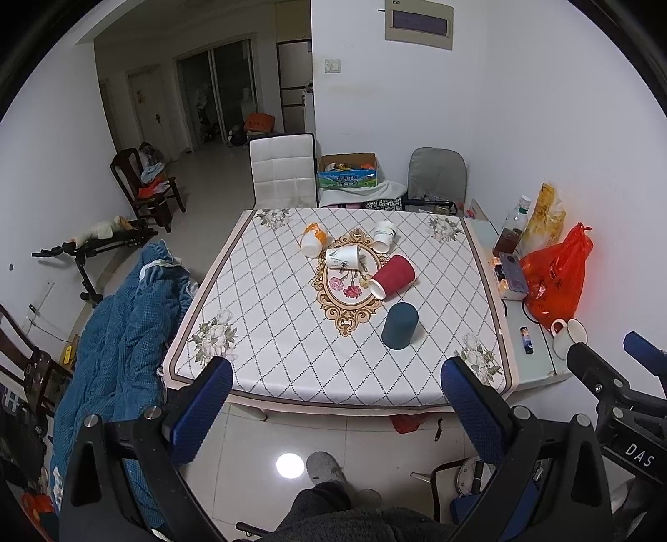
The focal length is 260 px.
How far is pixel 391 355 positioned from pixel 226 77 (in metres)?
4.87

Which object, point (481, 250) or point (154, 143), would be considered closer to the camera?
point (481, 250)

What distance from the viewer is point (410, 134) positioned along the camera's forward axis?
1295 millimetres

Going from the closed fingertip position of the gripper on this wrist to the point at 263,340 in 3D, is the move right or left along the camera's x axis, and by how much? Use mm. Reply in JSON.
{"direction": "left", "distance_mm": 169}

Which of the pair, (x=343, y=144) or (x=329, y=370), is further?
(x=343, y=144)

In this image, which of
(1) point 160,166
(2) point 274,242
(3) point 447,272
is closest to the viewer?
(3) point 447,272

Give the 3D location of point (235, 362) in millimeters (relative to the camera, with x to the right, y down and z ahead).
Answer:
(-228, 180, 533)

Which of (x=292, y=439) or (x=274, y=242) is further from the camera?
(x=292, y=439)

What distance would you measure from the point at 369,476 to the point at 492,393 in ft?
3.71

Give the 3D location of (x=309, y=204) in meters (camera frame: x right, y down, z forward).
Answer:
(-0.157, -0.479, 1.488)

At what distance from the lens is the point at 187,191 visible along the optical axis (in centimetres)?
270.2

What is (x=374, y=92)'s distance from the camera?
1129 millimetres

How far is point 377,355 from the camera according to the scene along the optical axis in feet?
1.79

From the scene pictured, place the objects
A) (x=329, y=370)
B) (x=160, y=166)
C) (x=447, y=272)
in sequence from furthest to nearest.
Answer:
(x=160, y=166) → (x=447, y=272) → (x=329, y=370)

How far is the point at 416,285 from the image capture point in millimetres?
677

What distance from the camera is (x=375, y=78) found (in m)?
1.06

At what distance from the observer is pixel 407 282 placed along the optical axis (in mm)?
633

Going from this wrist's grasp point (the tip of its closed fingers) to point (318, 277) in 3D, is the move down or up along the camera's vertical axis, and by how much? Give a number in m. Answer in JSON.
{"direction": "up", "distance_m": 0.052}

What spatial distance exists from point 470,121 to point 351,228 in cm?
112.1

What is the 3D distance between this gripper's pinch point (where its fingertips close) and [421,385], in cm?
44.4

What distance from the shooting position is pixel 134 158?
76.32 inches

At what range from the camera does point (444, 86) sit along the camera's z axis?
101.7 centimetres

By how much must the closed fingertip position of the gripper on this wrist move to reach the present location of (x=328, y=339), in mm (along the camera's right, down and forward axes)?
(-16, 92, 446)

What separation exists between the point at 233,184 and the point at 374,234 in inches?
100.93

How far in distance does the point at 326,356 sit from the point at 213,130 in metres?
5.28

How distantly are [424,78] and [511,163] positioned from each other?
68.4 centimetres

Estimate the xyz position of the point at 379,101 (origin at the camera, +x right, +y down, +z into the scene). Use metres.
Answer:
(0.253, -1.037, 1.168)
